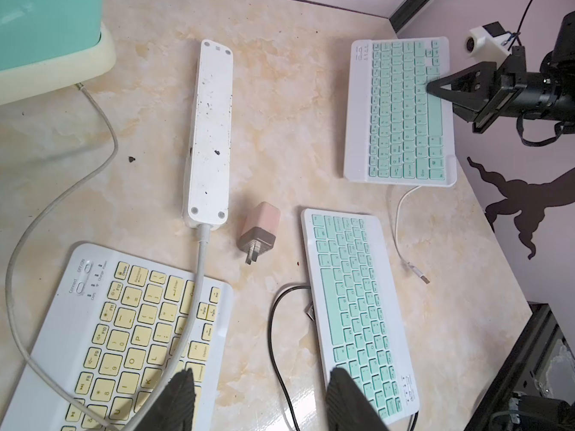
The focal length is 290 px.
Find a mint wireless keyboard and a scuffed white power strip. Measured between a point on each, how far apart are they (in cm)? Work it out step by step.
Mint wireless keyboard: pixel (401, 122), depth ~ 43.1 cm
Scuffed white power strip: pixel (209, 146), depth ~ 31.0 cm
Gap across the image ~ 27.4 cm
Depth gap = 43.1 - 31.0 = 12.1 cm
Distance = sqrt(gap across the image**2 + depth gap**2) = sqrt(27.4**2 + 12.1**2) = 30.0 cm
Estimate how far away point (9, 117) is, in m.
0.251
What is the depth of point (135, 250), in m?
0.270
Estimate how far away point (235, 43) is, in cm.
41.5
